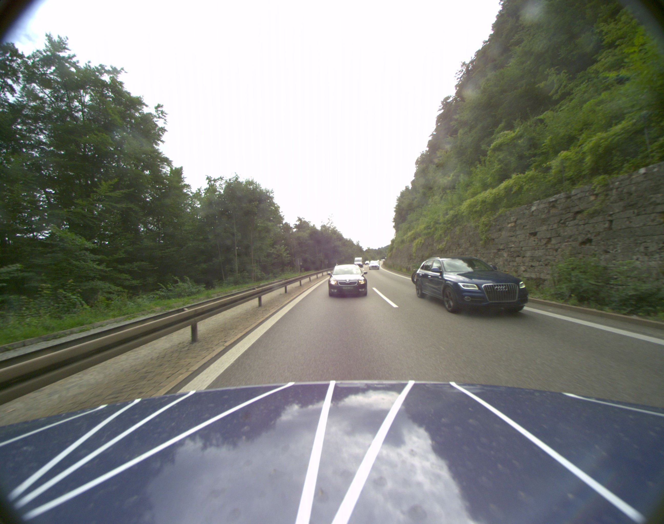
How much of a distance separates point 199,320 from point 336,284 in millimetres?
7418

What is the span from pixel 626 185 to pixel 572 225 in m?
1.61

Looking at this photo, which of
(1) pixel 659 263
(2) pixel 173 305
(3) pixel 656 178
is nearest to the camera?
(1) pixel 659 263

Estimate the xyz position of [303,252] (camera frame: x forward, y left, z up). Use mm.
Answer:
(54850, 6912, 2849)

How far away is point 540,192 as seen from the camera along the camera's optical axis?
9.96m

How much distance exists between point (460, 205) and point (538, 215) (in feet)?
33.6

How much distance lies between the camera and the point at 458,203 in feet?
59.6

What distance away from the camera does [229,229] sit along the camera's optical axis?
27.3m

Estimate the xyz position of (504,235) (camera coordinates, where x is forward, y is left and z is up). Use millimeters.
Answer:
(11490, -8424, 1426)

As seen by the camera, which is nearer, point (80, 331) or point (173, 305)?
point (80, 331)

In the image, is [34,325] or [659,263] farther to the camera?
[34,325]

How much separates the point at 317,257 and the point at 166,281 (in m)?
37.1

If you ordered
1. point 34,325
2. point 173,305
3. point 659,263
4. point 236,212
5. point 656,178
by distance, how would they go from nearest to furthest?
point 659,263 < point 656,178 < point 34,325 < point 173,305 < point 236,212

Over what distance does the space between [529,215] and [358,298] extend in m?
8.19

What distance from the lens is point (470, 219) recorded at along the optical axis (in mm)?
16050

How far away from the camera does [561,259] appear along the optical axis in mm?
8059

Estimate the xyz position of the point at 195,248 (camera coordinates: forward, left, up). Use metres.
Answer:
(27.68, 16.39, 1.96)

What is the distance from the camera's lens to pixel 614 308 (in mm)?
5915

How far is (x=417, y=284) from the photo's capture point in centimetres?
963

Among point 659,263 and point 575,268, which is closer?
point 659,263

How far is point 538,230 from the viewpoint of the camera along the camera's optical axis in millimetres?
9313

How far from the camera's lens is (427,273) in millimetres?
10027

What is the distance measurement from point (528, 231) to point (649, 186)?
12.5ft
